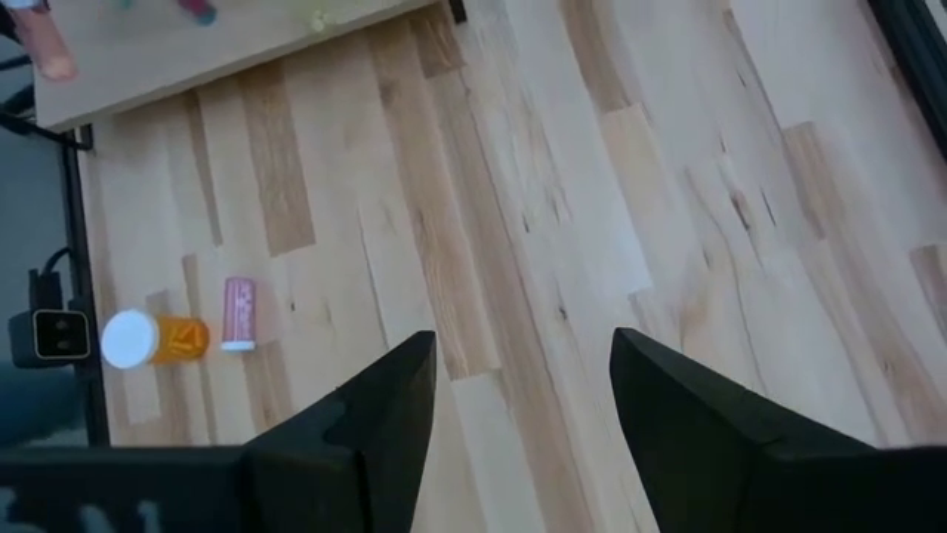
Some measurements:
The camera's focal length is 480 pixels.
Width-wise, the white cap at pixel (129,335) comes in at 4.6 centimeters.
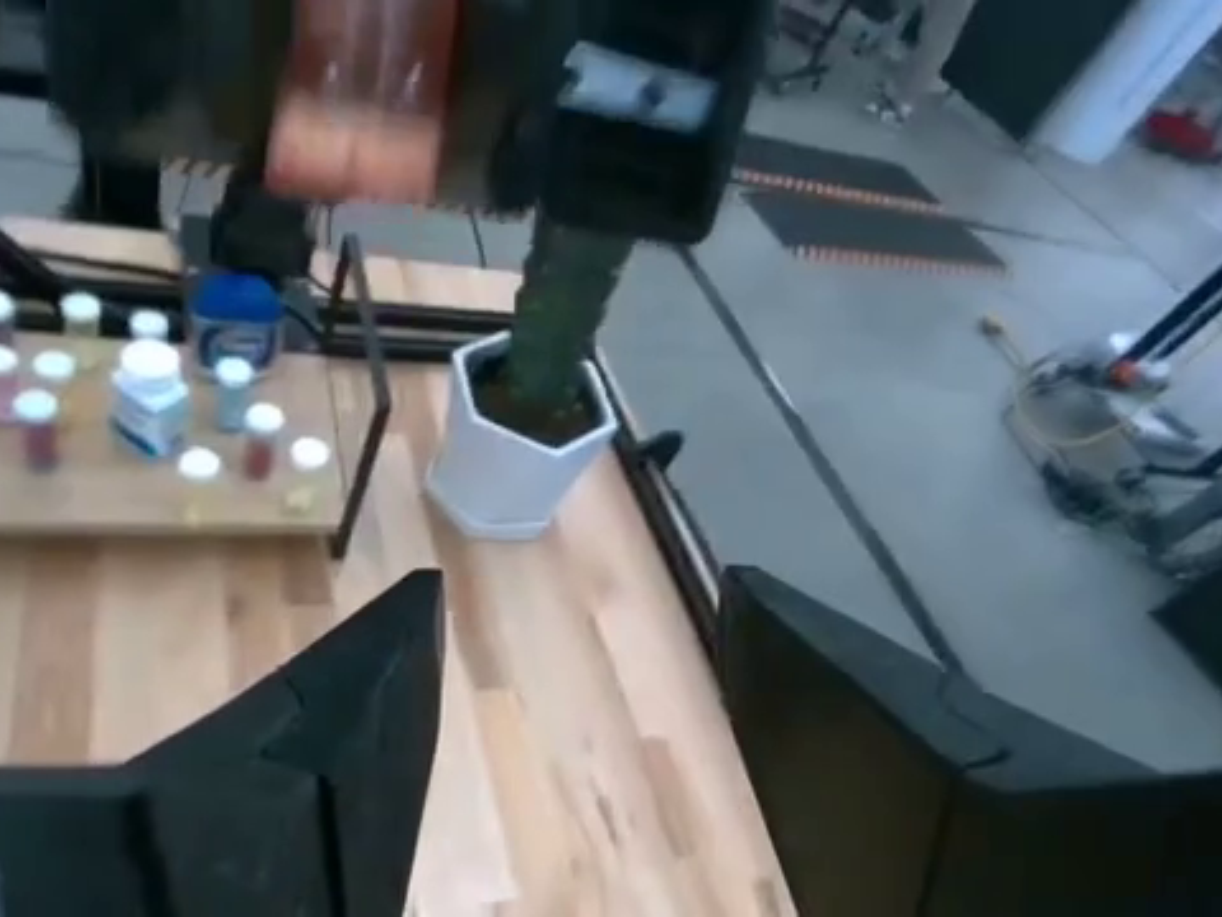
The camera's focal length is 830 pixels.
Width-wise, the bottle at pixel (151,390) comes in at 5.1 centimeters.
